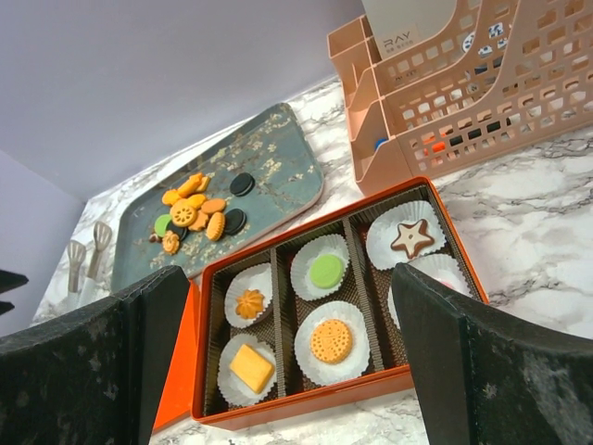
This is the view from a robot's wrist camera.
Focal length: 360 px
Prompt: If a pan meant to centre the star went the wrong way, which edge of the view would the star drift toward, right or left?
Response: Right.

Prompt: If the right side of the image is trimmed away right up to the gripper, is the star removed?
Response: Yes.

